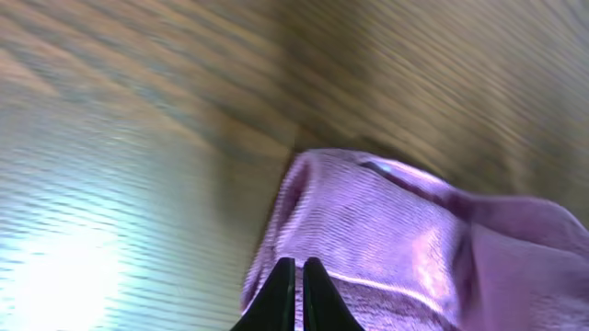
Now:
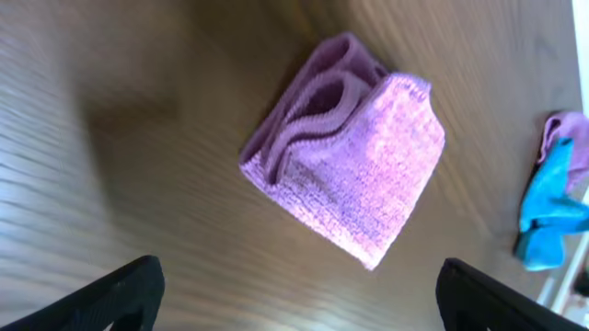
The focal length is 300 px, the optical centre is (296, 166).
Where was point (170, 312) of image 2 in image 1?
out of view
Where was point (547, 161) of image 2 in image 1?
out of view
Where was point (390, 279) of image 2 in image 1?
out of view
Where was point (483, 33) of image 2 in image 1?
[528, 52]
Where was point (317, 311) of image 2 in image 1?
out of view
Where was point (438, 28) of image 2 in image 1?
[451, 76]
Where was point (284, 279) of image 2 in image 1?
out of view
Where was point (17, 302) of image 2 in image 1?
out of view
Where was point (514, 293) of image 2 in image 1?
on the gripper
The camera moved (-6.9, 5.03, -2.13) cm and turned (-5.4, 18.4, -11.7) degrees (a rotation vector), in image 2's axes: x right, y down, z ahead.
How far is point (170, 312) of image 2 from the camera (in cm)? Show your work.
In image 1: out of view, so can't triangulate
Depth: about 17.5 cm
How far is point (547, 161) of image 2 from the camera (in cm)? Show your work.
In image 1: out of view, so can't triangulate
Depth: about 48.3 cm
